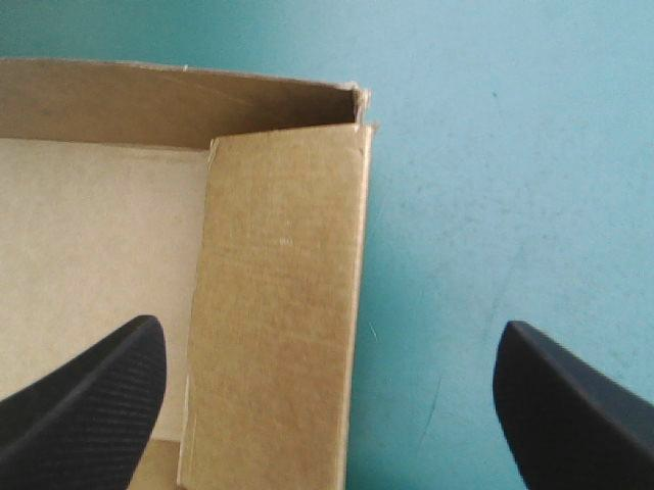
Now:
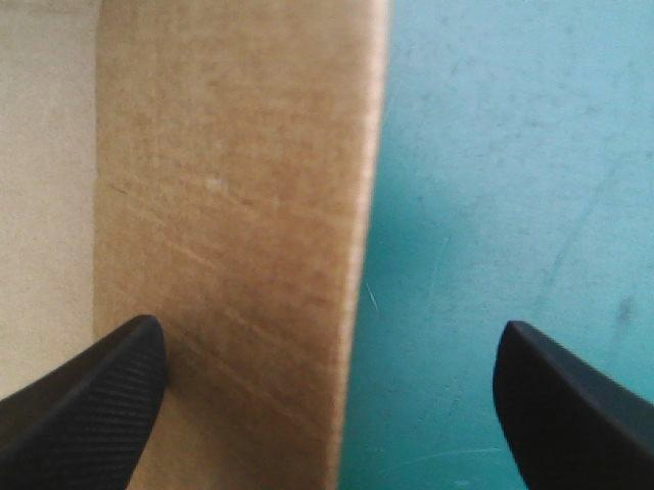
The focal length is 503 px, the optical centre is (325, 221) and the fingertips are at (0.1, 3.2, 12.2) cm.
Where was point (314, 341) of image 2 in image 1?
[340, 303]
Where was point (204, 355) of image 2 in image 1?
[277, 331]
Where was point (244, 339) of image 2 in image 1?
[302, 314]
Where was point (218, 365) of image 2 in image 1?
[285, 334]
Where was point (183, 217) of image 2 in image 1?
[264, 261]
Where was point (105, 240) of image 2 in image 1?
[205, 285]
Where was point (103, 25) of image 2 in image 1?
[216, 168]
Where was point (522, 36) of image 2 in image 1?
[459, 169]
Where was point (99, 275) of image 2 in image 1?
[198, 307]
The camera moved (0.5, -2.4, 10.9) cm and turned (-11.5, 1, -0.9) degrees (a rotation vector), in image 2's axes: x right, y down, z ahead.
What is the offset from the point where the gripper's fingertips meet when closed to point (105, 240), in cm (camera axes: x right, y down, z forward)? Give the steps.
Match in image 1: (205, 285)
Lens distortion: small
With the camera's turn undone = (205, 285) rotated by (11.5, -1, 0.9) degrees = (196, 182)
Parallax in x = 196 − 105 = 91 px
Pixels from centre = 196 − 325 = -129 px
Depth = (focal length × move right − pixels from centre × move ahead) ÷ parallax = (503 × 0.5 − (-129) × 10.9) ÷ 91 = (251.5 − (-1406.1)) ÷ 91 = 1657.6 ÷ 91 = 18.2 cm
Right of the camera = (x − centre x) × depth ÷ focal length = (105 − 325) × 18.2 ÷ 503 = -8.0 cm
Down from the camera = (y − centre y) × depth ÷ focal length = (240 − 221) × 18.2 ÷ 503 = 0.7 cm
Offset = (right, down, depth) − fingertips = (-8.0, 0.7, 18.2) − (0.1, 3.2, 12.2) = (-8.1, -2.5, 6.0) cm
Would the fingertips close on that exact spot? no
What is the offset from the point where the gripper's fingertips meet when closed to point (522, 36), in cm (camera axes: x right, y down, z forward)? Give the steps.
Match in image 1: (459, 169)
Lens distortion: small
With the camera's turn undone = (459, 169) rotated by (11.5, -1, 0.9) degrees = (457, 66)
Parallax in x = 457 − 522 = -65 px
Pixels from centre = 457 − 325 = 132 px
Depth = (focal length × move right − pixels from centre × move ahead) ÷ parallax = (503 × 0.5 − 132 × 10.9) ÷ (-65) = (251.5 − 1438.8) ÷ (-65) = -1187.3 ÷ (-65) = 18.3 cm
Right of the camera = (x − centre x) × depth ÷ focal length = (522 − 325) × 18.3 ÷ 503 = 7.2 cm
Down from the camera = (y − centre y) × depth ÷ focal length = (36 − 221) × 18.3 ÷ 503 = -6.7 cm
Offset = (right, down, depth) − fingertips = (7.2, -6.7, 18.3) − (0.1, 3.2, 12.2) = (7.1, -9.9, 6.1) cm
Would the fingertips close on that exact spot? no
